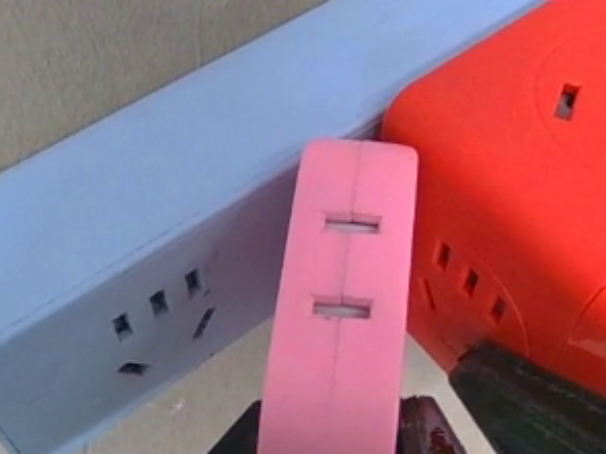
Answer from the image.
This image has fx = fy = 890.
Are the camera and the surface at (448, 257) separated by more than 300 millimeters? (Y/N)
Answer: N
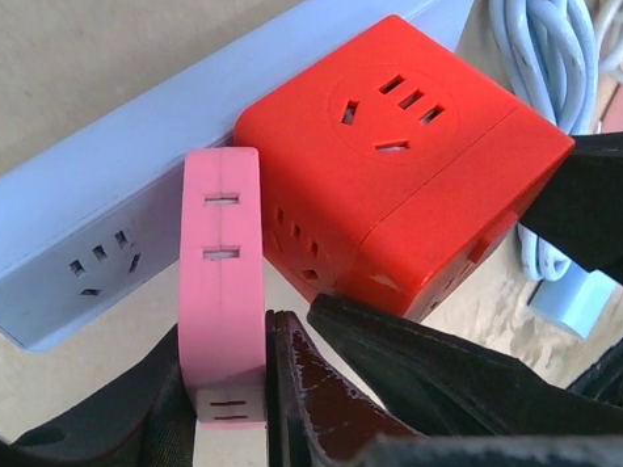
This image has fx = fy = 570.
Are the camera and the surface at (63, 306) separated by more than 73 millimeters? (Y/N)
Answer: Y
